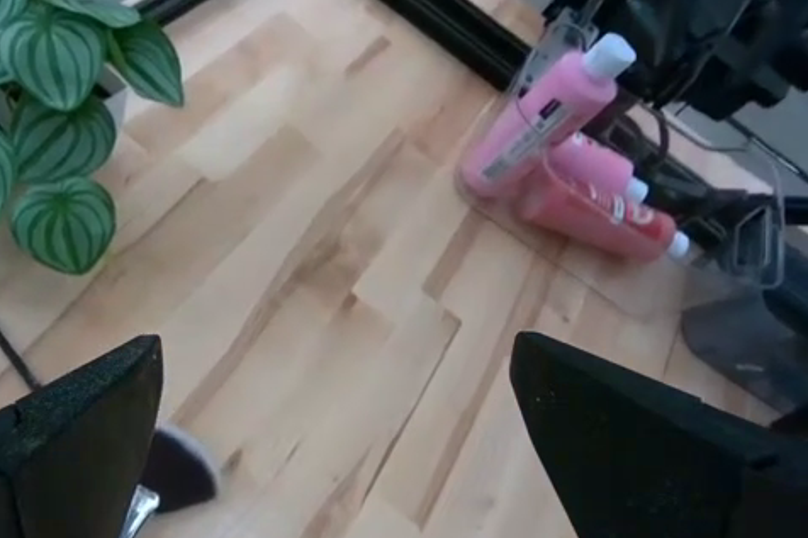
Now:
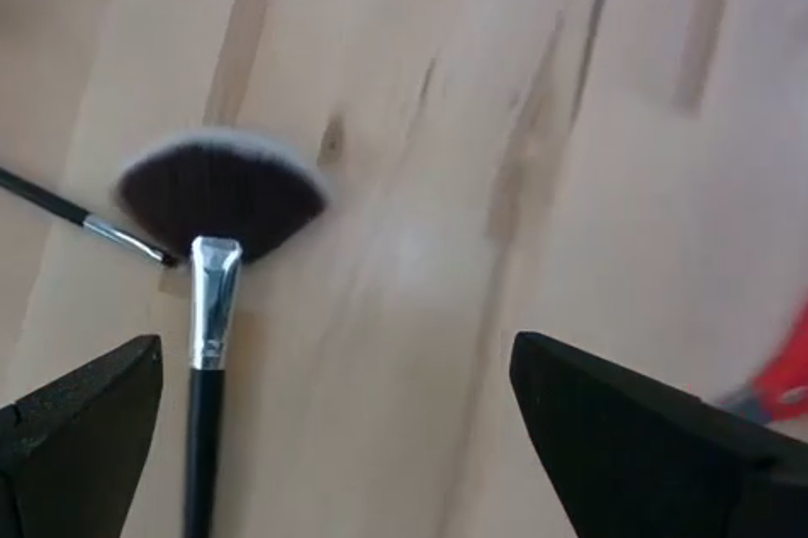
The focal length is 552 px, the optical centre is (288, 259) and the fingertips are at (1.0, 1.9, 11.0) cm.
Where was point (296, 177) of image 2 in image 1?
[206, 473]
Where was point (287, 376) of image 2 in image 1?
out of view
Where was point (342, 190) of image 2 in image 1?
[227, 492]
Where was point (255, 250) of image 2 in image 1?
[165, 506]
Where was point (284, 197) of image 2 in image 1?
[194, 481]
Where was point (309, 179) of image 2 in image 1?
[213, 477]
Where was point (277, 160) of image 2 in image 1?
[201, 460]
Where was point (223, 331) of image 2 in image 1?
out of view
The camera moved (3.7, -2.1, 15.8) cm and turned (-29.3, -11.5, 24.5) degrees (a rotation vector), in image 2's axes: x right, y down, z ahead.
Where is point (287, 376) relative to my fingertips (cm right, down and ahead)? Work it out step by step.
Same point in image 1: out of view, so can't triangulate
Depth ~ 19.7 cm
Right of the camera = (x - centre x) * depth / focal length = (287 - 288) * 19.7 / 552 = 0.0 cm
Down from the camera = (y - centre y) * depth / focal length = (376 - 259) * 19.7 / 552 = 4.2 cm
From the fingertips = (right, down, depth) - fingertips = (0.0, 4.2, 19.7) - (1.0, 1.9, 11.0) = (-1.0, 2.3, 8.7) cm
Between the fingers? no
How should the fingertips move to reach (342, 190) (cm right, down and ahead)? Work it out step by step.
Same point in image 1: (227, 492)
Lens distortion: small
Without the rotation = (227, 492) rotated by (29.3, 11.5, -24.5) degrees = (375, 186)
Parallax in x = 375 - 342 = 33 px
Pixels from centre = 375 - 288 = 87 px
Depth = (focal length * move right - pixels from centre * move ahead) / parallax = (552 * 3.7 - 87 * 15.8) / 33 = (2042.4 - 1374.6) / 33 = 667.8 / 33 = 20.2 cm
Right of the camera = (x - centre x) * depth / focal length = (342 - 288) * 20.2 / 552 = 2.0 cm
Down from the camera = (y - centre y) * depth / focal length = (190 - 259) * 20.2 / 552 = -2.5 cm
From the fingertips = (right, down, depth) - fingertips = (2.0, -2.5, 20.2) - (1.0, 1.9, 11.0) = (1.0, -4.4, 9.2) cm
Between the fingers? no
